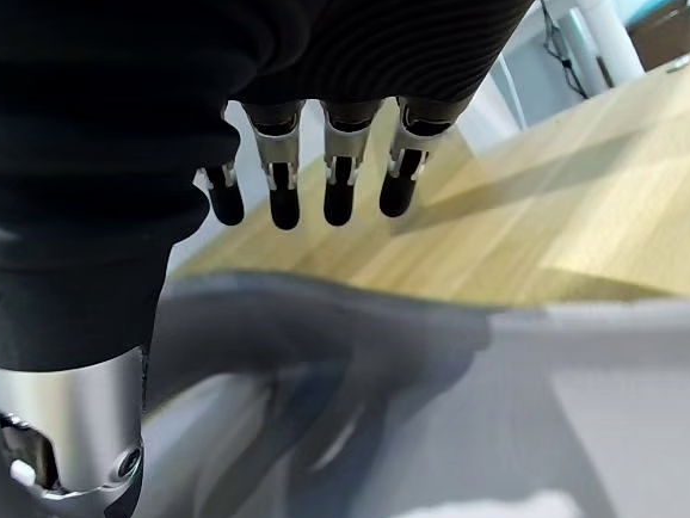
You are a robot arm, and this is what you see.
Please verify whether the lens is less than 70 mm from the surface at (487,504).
No
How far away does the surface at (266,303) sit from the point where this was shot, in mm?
158
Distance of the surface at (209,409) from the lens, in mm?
156
